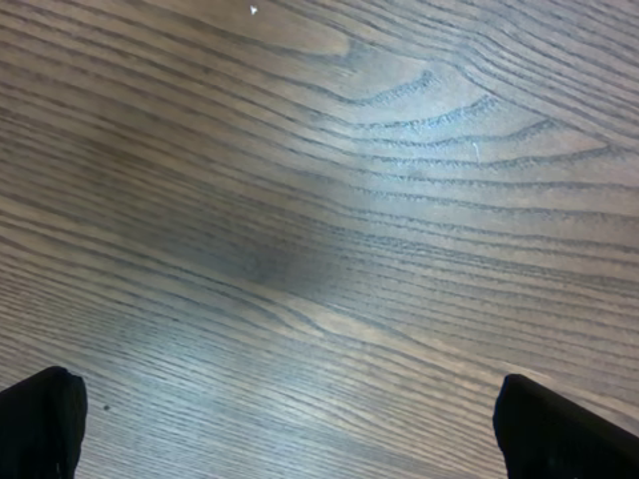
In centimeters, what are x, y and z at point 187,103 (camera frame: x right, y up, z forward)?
(-6.0, 6.2, 19.1)

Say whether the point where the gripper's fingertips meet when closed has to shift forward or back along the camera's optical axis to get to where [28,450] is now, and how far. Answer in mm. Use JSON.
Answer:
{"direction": "back", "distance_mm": 18}

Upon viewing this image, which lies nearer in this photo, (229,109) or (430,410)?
(229,109)

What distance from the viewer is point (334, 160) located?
20.4 centimetres

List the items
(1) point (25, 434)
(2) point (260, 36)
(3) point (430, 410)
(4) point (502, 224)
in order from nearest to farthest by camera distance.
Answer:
(1) point (25, 434), (2) point (260, 36), (4) point (502, 224), (3) point (430, 410)

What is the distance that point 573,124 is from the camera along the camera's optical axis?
0.209 m

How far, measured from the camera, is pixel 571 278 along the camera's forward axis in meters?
0.229

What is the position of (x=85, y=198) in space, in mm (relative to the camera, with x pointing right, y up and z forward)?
(-111, 19, 198)

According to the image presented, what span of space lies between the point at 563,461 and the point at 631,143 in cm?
19.1

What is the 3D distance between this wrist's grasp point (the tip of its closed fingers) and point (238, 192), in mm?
126

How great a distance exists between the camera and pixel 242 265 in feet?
0.698

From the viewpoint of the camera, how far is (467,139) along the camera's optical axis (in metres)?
0.207

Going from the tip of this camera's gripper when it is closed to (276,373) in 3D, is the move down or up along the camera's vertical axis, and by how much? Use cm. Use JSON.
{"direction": "down", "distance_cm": 3.7}

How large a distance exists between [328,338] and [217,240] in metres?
0.077

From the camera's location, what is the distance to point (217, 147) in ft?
0.648

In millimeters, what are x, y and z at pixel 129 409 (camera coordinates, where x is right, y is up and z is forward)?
(-104, -93, 228)

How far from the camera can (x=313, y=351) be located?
0.748 ft

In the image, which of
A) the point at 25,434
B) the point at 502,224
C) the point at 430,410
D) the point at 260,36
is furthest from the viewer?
the point at 430,410

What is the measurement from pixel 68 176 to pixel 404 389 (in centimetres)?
20.2

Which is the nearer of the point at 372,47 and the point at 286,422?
the point at 372,47

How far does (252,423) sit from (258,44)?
0.194 meters

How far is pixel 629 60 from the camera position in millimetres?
204

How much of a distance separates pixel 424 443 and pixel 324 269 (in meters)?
0.120

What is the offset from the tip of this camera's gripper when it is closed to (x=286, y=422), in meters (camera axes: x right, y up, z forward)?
(-0.010, -0.067, 0.143)

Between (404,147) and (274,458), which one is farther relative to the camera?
(274,458)

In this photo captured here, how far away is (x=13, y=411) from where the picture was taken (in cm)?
7.0

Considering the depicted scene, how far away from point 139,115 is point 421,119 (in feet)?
0.424
